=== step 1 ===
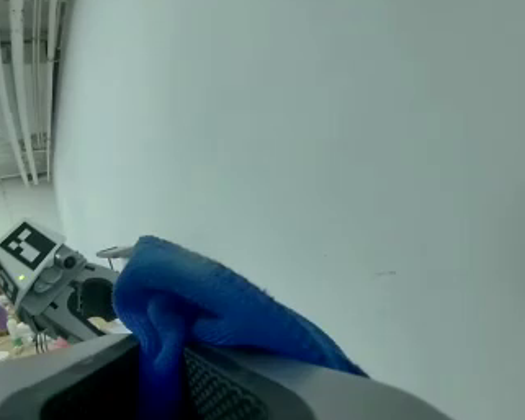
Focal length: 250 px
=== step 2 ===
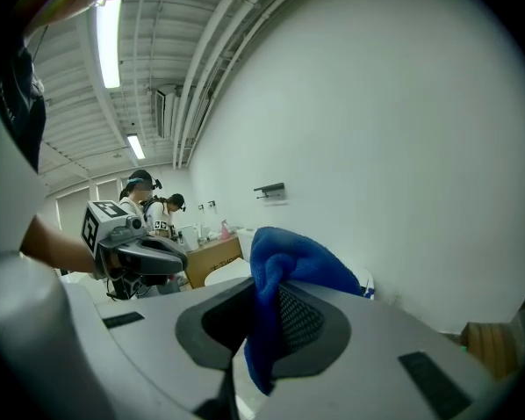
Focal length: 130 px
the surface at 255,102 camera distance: 1.081 m
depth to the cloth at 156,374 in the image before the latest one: 0.081 m
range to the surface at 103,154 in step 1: 0.854 m
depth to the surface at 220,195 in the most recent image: 2.229 m
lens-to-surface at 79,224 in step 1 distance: 1.647 m
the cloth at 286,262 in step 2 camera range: 0.096 m
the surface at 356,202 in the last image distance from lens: 0.635 m
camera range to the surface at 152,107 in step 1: 0.517 m
